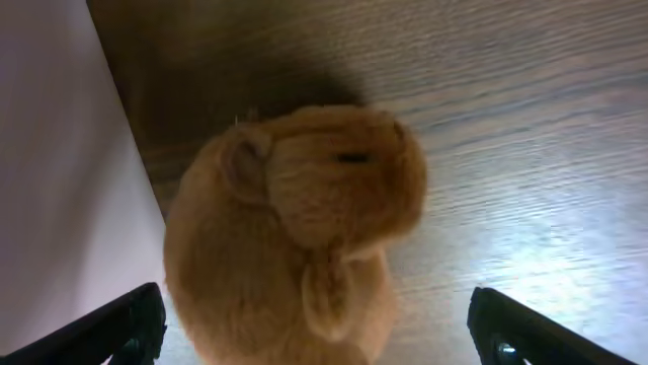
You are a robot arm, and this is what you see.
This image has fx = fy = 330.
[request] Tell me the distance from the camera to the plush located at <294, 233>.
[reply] 98 millimetres
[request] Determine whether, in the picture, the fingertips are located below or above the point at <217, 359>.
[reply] above
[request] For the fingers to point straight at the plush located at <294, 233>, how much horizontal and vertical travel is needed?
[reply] left by 8 millimetres, up by 16 millimetres
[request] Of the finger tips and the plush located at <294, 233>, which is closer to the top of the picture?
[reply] the plush located at <294, 233>
